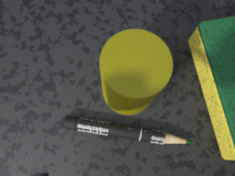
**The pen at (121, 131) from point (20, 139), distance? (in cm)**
~8.1 cm.

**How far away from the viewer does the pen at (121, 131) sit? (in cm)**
~18.8 cm.

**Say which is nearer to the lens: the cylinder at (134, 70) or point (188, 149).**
The cylinder at (134, 70).

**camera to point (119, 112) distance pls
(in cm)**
~19.9 cm.

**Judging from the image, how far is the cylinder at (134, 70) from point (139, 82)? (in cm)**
~0.8 cm.

